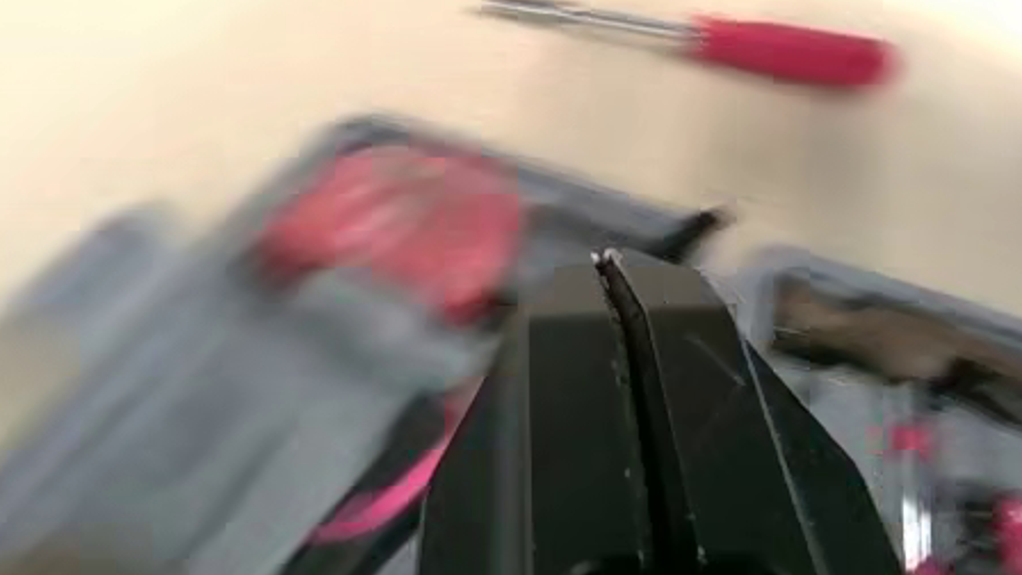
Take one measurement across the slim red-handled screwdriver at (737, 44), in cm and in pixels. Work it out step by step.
Real span ≈ 17.1 cm
Edges: (482, 4), (890, 68)
Span in the image = √((890 − 482)² + (68 − 4)²) = 413 px
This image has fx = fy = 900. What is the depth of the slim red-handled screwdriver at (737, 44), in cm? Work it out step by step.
Distance = focal length × real span ÷ span in the image = 900 × 17.1 ÷ 413 = 37.3 cm
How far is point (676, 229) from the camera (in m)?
0.251
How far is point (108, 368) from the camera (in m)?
0.187
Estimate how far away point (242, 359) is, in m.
0.196
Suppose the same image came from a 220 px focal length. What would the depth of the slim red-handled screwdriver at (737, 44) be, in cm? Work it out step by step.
Distance = focal length × real span ÷ span in the image = 220 × 17.1 ÷ 413 = 9.1 cm
